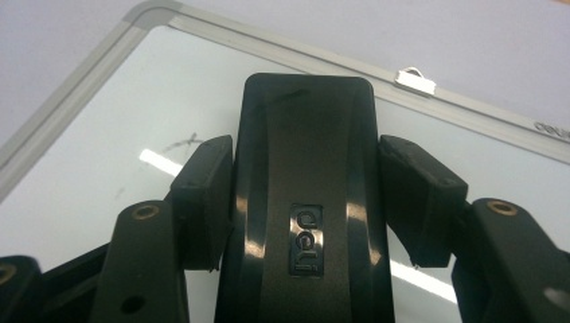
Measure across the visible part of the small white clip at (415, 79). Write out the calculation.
Actual span ≈ 2.0 cm
Edges: (396, 72), (435, 87)
Apparent span = sqrt((435 - 396)^2 + (87 - 72)^2) = 42 px
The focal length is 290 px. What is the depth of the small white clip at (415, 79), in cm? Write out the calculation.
Distance = focal length * actual span / apparent span = 290 * 2.0 / 42 = 13.8 cm
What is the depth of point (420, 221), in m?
0.07
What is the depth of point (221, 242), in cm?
7.9
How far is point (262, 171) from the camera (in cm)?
8.9
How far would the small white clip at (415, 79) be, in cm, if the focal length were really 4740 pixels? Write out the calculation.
Distance = focal length * actual span / apparent span = 4740 * 2.0 / 42 = 225.7 cm
